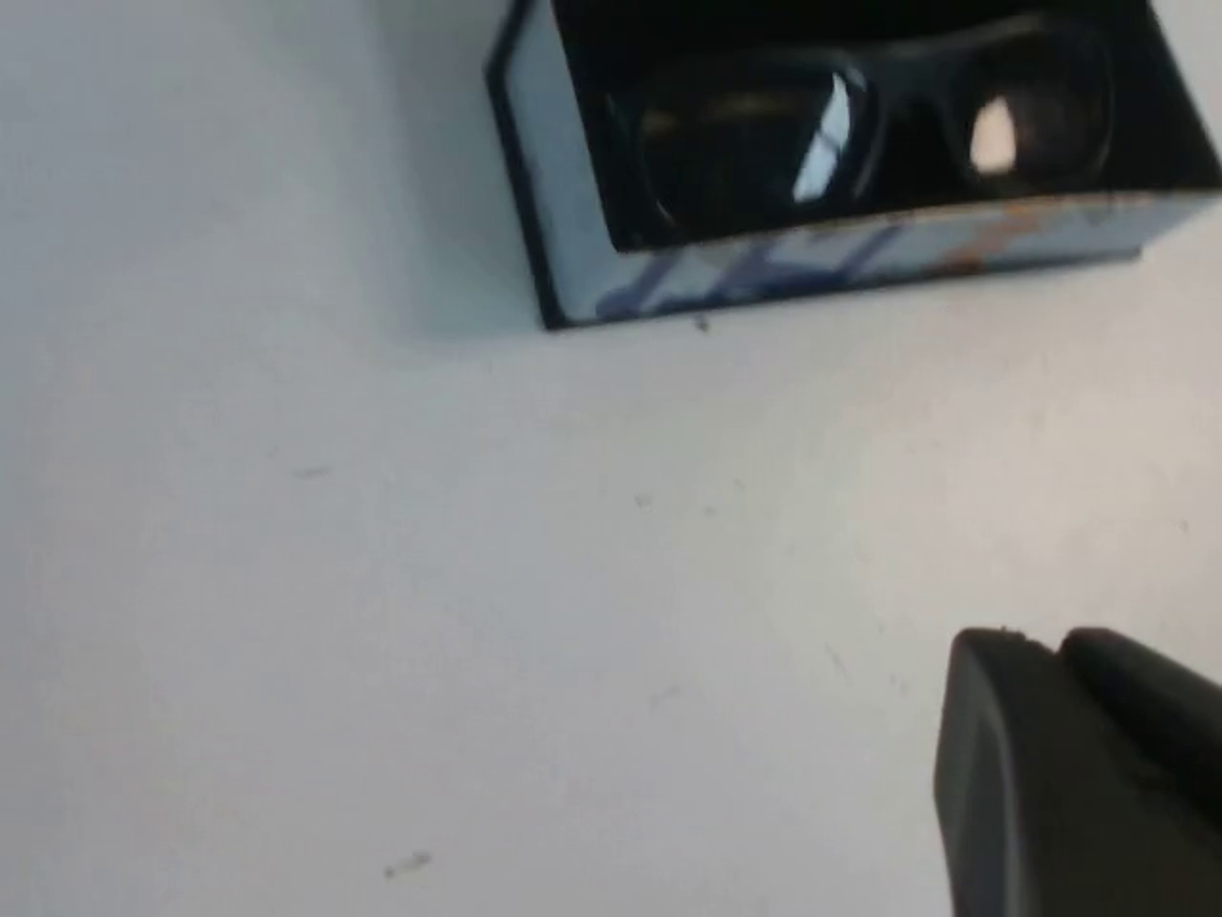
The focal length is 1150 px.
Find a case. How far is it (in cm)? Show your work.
Location: (841, 258)
Endpoints: (509, 168), (1184, 85)
Apparent size = sqrt((1184 - 509)^2 + (168 - 85)^2) = 680 px
Physical size ≈ 16.6 cm
Distance = focal length * physical size / apparent size = 1150 * 16.6 / 680 = 28.1 cm
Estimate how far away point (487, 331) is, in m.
0.247
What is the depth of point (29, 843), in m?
0.197
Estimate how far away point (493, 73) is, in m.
0.265
